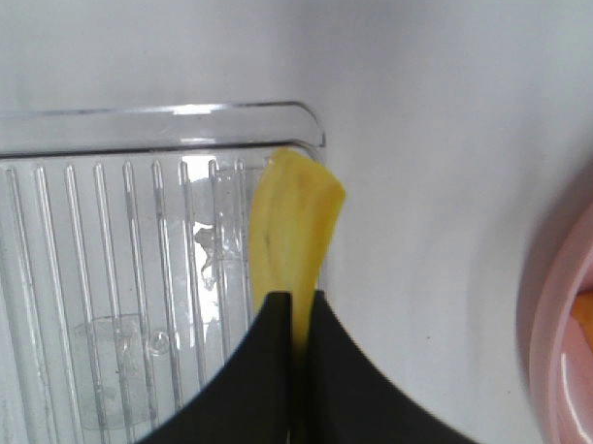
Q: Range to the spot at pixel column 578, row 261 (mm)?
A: roughly 180 mm
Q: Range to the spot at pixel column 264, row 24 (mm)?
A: roughly 177 mm
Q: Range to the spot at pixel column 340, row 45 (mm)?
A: roughly 181 mm
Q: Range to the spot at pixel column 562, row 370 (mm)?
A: roughly 216 mm
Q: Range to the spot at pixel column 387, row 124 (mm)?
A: roughly 190 mm
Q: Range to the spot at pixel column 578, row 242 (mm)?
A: roughly 185 mm
